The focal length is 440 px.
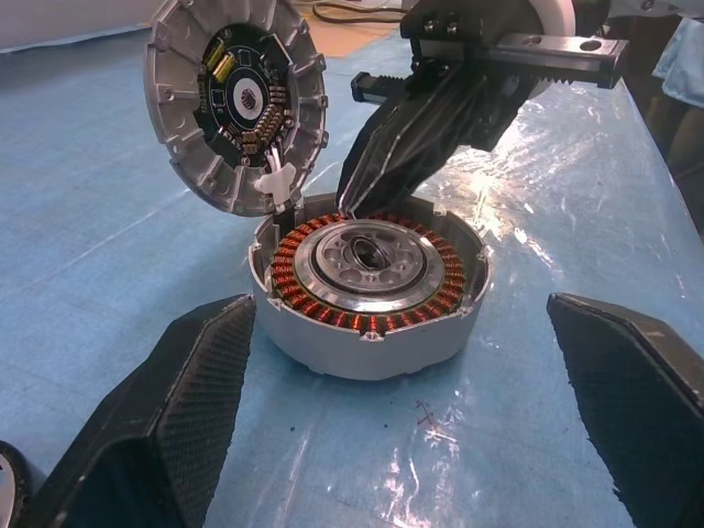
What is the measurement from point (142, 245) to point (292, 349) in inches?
4.76

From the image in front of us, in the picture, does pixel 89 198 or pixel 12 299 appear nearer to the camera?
pixel 12 299

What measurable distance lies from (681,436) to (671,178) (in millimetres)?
346

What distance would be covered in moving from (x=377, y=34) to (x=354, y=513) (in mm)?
752

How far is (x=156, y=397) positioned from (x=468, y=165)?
11.64 inches

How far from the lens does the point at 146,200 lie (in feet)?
0.85

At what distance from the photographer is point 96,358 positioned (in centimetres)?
16.7

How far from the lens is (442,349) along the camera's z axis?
6.12 inches

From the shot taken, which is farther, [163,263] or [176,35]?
[163,263]

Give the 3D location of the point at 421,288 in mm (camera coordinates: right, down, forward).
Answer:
(24, 7, 161)

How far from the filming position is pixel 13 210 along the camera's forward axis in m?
0.24

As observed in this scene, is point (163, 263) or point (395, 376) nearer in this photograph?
point (395, 376)

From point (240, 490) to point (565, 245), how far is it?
0.692 ft

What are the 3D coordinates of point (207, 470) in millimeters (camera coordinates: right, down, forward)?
(-26, 35, 75)

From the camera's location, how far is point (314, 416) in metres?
0.15

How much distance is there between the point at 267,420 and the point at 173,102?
112 millimetres

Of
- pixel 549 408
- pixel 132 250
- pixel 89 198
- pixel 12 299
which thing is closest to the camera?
pixel 549 408

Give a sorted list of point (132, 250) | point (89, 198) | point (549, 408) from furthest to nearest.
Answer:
1. point (89, 198)
2. point (132, 250)
3. point (549, 408)

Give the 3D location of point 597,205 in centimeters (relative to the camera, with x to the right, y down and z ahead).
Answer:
(16.2, -4.3, 28.7)

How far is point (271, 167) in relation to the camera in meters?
0.18

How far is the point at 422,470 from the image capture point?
13.9 centimetres

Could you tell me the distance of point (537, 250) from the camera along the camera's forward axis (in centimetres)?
24.1

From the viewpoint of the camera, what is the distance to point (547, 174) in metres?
0.32
